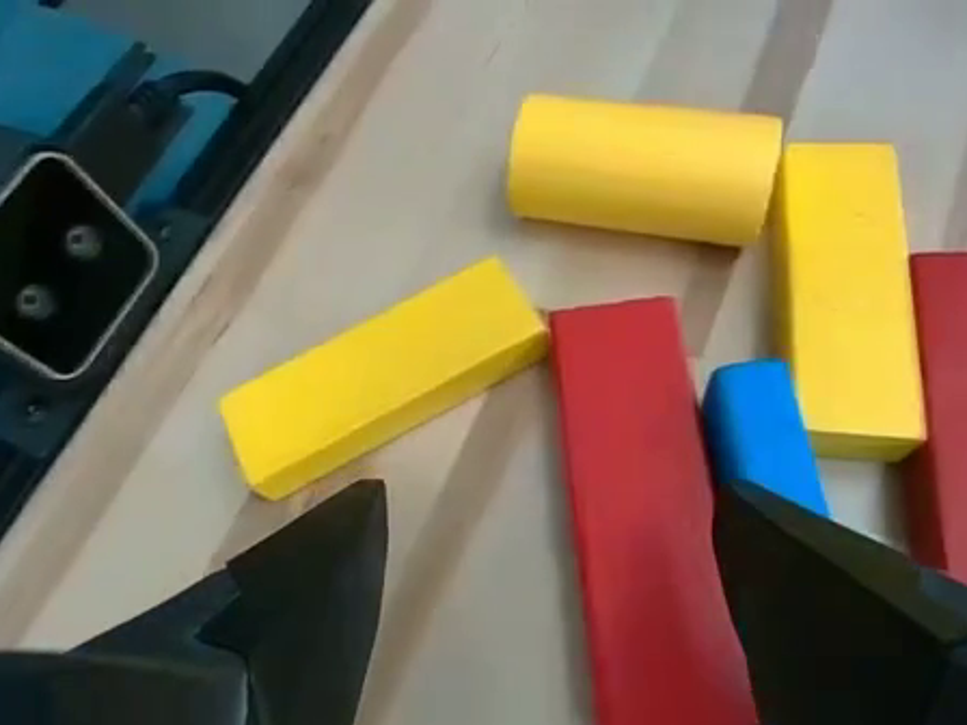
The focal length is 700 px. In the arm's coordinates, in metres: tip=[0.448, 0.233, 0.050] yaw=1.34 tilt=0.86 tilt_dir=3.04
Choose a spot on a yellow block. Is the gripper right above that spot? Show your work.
Yellow block: pixel (406, 365)
Spot straight below the gripper: (562, 580)
Gap right in the picture ≈ -0.032 m
Gap up in the picture ≈ 0.046 m
Picture right, in the arm's axes = (cos(yaw), sin(yaw)) = (cos(1.34), sin(1.34)) = (0.229, 0.973)
Picture up, in the arm's axes = (-sin(yaw), cos(yaw)) = (-0.973, 0.229)
Move = gap right · picture right + gap up · picture up = -0.032 · (0.229, 0.973) + 0.046 · (-0.973, 0.229) = (-0.052, -0.021) m
Goal = tip + move = (0.448, 0.233) + (-0.052, -0.021) = (0.396, 0.212) m
Length of the move = √((-0.052)² + (-0.021)²) = 0.056 m
Lined up (within 0.02 m)? 0.056 ≥ 0.02, so no
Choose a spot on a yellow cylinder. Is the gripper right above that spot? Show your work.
Yellow cylinder: pixel (659, 171)
Spot straight below the gripper: (562, 580)
Gap right in the picture ≈ 0.028 m
Gap up in the picture ≈ 0.084 m
Picture right, in the arm's axes = (cos(yaw), sin(yaw)) = (cos(1.34), sin(1.34)) = (0.229, 0.973)
Picture up, in the arm's axes = (-sin(yaw), cos(yaw)) = (-0.973, 0.229)
Move = gap right · picture right + gap up · picture up = 0.028 · (0.229, 0.973) + 0.084 · (-0.973, 0.229) = (-0.075, 0.046) m
Goal = tip + move = (0.448, 0.233) + (-0.075, 0.046) = (0.373, 0.279) m
Length of the move = √((-0.075)² + 0.046²) = 0.088 m
Lined up (within 0.02 m)? 0.088 ≥ 0.02, so no
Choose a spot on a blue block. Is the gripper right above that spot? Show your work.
Blue block: pixel (752, 413)
Spot straight below the gripper: (562, 580)
Gap right in the picture ≈ 0.038 m
Gap up in the picture ≈ 0.025 m
Picture right, in the arm's axes = (cos(yaw), sin(yaw)) = (cos(1.34), sin(1.34)) = (0.229, 0.973)
Picture up, in the arm's axes = (-sin(yaw), cos(yaw)) = (-0.973, 0.229)
Move = gap right · picture right + gap up · picture up = 0.038 · (0.229, 0.973) + 0.025 · (-0.973, 0.229) = (-0.016, 0.043) m
Goal = tip + move = (0.448, 0.233) + (-0.016, 0.043) = (0.432, 0.276) m
Length of the move = √((-0.016)² + 0.043²) = 0.046 m
Lined up (within 0.02 m)? 0.046 ≥ 0.02, so no
